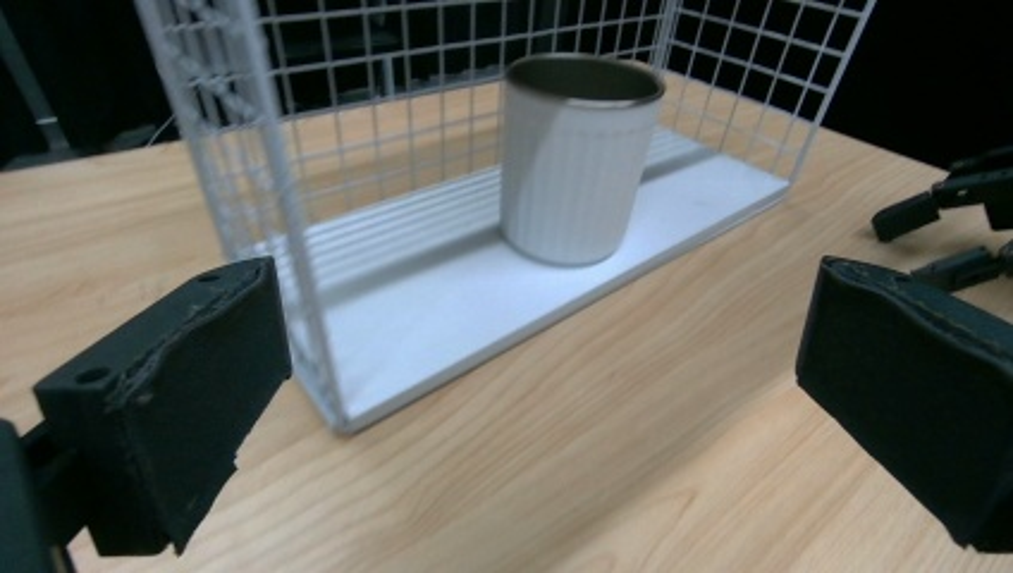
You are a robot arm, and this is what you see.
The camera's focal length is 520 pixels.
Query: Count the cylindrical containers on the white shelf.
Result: There is one cylindrical container on the shelf.
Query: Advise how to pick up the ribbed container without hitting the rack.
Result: Approach from the open front, grip it gently around its sides, and lift it clear of the base before drawing it out.
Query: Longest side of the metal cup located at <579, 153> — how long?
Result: 13.3 cm
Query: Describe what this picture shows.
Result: A ribbed, light-coloured cylindrical container stands on a white shelf with wire grid sides on a wooden surface, with black gripper fingers in the foreground.
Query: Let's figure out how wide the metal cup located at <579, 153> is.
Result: 7.6 cm
